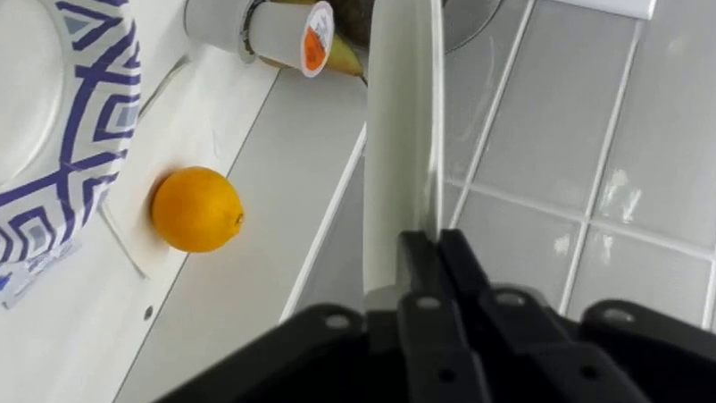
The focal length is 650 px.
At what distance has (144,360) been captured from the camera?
54.0 centimetres

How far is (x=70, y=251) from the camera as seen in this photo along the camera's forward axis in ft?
1.33

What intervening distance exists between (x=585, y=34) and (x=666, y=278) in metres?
0.25

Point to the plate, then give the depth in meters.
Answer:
[400, 129], 0.167 meters

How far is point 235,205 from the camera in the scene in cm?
48.9

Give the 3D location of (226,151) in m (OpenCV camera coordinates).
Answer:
(-0.119, -0.045, 0.584)

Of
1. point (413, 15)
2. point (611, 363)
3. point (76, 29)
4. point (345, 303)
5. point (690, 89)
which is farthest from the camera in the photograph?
point (690, 89)

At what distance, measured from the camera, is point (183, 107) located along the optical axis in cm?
48.6

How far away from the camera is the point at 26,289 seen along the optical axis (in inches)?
14.76

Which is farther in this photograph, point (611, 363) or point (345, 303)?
point (345, 303)

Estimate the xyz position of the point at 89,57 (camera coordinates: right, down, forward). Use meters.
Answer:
(-0.151, -0.081, 0.360)

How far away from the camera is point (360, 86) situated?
0.64 m

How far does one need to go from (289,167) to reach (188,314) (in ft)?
0.52

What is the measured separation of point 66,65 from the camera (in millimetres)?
354

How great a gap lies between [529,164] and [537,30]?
0.15 m

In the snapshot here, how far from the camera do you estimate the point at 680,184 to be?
597mm

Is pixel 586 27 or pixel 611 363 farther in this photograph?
pixel 586 27

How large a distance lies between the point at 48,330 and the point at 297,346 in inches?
14.06
